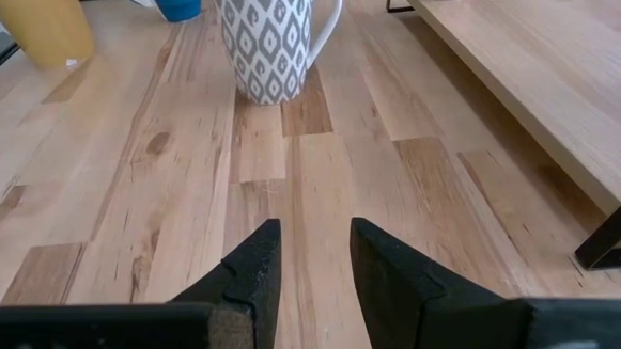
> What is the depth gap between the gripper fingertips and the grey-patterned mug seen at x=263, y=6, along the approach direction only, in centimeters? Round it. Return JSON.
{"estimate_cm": 20}
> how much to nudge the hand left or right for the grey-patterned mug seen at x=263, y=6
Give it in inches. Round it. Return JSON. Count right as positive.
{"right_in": -1}
